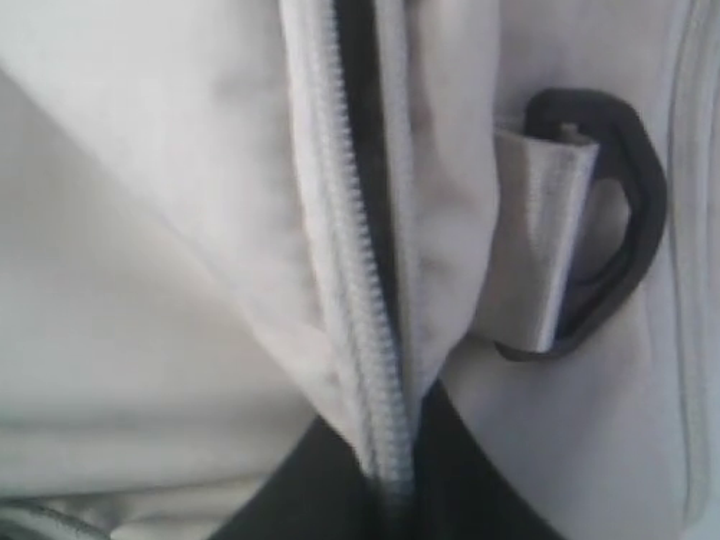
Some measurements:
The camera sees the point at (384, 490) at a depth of 0.093m.
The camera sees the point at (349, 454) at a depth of 0.089m.
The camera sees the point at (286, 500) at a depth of 0.079m.
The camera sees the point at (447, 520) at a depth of 0.076m.
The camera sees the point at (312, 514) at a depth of 0.076m.
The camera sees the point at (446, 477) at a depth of 0.085m.
